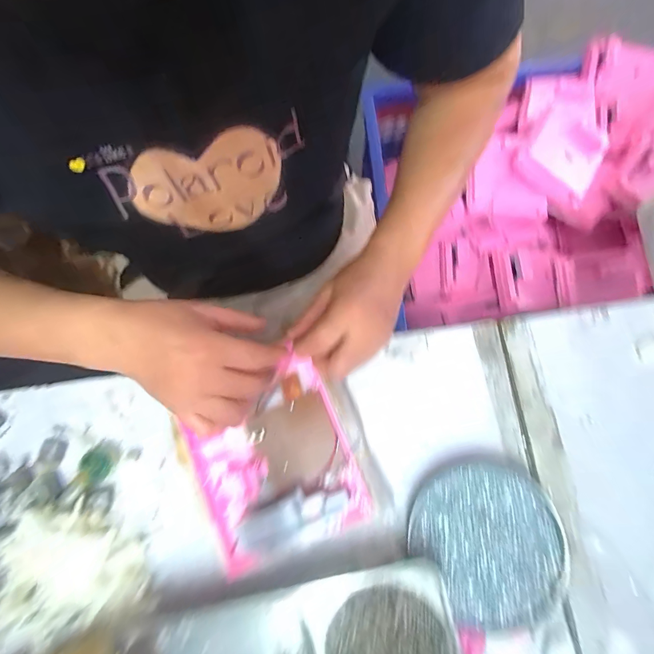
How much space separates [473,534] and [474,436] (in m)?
0.086

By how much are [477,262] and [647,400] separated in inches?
15.87

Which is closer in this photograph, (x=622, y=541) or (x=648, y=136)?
(x=622, y=541)

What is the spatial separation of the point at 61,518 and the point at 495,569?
1.300 ft

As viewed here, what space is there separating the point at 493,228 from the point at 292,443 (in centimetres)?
55.4

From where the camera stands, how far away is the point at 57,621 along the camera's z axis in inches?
11.53

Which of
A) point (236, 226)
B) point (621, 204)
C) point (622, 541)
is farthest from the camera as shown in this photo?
point (621, 204)

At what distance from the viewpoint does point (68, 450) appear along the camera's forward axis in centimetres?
33.5

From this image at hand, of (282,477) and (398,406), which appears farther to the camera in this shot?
(398,406)

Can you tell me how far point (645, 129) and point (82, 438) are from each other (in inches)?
38.13

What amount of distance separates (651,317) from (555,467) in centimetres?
18.8

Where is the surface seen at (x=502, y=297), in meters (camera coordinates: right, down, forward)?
(0.329, -0.055, 0.614)

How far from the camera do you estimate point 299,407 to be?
30.8 centimetres

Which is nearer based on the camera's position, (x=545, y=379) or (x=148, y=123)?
(x=148, y=123)

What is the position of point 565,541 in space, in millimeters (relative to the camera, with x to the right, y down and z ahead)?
(212, 191, 291)

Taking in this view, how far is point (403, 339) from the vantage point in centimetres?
35.1

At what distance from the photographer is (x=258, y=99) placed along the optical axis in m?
0.187

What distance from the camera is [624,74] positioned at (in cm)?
66.8

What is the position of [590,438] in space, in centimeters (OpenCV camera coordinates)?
(25.7, 10.8, 31.8)

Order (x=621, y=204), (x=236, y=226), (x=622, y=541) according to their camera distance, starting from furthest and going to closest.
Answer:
(x=621, y=204)
(x=622, y=541)
(x=236, y=226)

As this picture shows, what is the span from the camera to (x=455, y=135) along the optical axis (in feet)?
1.004

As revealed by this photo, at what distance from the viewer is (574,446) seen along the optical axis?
31.8 cm

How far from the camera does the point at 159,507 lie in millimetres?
330
